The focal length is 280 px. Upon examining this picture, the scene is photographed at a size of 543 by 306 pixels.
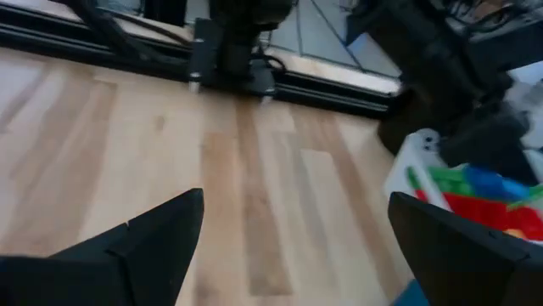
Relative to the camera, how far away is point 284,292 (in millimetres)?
231

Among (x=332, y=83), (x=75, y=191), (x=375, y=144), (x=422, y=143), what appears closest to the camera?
(x=75, y=191)

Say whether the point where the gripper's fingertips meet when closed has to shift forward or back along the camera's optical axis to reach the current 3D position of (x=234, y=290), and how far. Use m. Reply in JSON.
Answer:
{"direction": "forward", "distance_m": 0.110}

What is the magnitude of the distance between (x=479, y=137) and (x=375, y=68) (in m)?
3.43

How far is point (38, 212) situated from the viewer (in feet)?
0.70

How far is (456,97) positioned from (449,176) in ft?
0.43

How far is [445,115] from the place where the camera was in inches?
10.14

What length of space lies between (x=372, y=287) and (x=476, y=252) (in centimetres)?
22.3

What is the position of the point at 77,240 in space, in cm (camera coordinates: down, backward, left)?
(6.6, -20.9, 14.9)

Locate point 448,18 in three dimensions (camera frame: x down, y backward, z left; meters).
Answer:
(-0.115, -0.232, -0.150)

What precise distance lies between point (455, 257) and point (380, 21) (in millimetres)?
225

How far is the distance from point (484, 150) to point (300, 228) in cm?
17.0

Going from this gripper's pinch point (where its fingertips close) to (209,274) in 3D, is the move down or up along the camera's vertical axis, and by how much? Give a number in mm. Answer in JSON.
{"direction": "down", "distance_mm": 79}

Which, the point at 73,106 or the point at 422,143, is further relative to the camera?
the point at 422,143

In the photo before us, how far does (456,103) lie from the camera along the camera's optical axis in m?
0.25

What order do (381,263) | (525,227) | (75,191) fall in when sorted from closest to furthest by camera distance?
(75,191)
(381,263)
(525,227)

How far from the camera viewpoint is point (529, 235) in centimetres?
30.5

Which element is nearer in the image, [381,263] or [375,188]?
[381,263]

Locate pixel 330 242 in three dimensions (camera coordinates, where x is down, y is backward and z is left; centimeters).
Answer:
(9.0, -28.1, -6.0)

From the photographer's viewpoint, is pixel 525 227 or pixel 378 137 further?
pixel 378 137

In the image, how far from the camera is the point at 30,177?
231mm

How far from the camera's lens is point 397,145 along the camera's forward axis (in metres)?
0.42

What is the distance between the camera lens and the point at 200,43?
43.7 centimetres

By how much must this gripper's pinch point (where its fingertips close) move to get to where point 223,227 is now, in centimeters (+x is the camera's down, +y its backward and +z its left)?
(4.9, -14.6, 5.5)

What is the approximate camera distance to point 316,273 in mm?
253

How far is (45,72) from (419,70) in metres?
0.41

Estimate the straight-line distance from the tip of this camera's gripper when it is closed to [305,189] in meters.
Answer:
0.22
